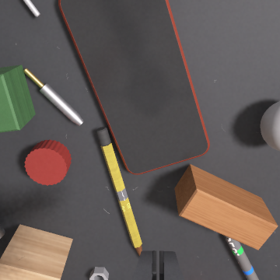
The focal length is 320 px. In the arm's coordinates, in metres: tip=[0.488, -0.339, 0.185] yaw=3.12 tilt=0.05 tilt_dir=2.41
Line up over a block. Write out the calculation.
Block: at (223, 208)
Going straight down, the gripper lands at: (153, 157)
Gap right in the image: about 0.053 m
Gap up in the image: about -0.027 m
Image right, in the arm's axes = (cos(yaw), sin(yaw)) = (cos(3.12), sin(3.12)) = (-1.000, 0.022)
Image up, in the arm's axes = (-sin(yaw), cos(yaw)) = (-0.022, -1.000)
Move = gap right * image right + gap up * image up = 0.053 * (-1.000, 0.022) + (-0.027) * (-0.022, -1.000) = (-0.052, 0.028) m
Goal = tip + move = (0.488, -0.339) + (-0.052, 0.028) = (0.436, -0.311) m
Length of the move = sqrt((-0.052)^2 + 0.028^2) = 0.059 m
Lined up to begin with (within 0.02 m)? 0.059 >= 0.02, so no
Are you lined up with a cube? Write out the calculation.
Cube: at (34, 256)
Going straight down, the gripper lands at: (153, 157)
Gap right in the image: about -0.101 m
Gap up in the image: about -0.080 m
Image right, in the arm's axes = (cos(yaw), sin(yaw)) = (cos(3.12), sin(3.12)) = (-1.000, 0.022)
Image up, in the arm's axes = (-sin(yaw), cos(yaw)) = (-0.022, -1.000)
Move = gap right * image right + gap up * image up = -0.101 * (-1.000, 0.022) + (-0.080) * (-0.022, -1.000) = (0.103, 0.078) m
Goal = tip + move = (0.488, -0.339) + (0.103, 0.078) = (0.591, -0.261) m
Length of the move = sqrt(0.103^2 + 0.078^2) = 0.129 m
Lined up (within 0.02 m)? 0.129 >= 0.02, so no
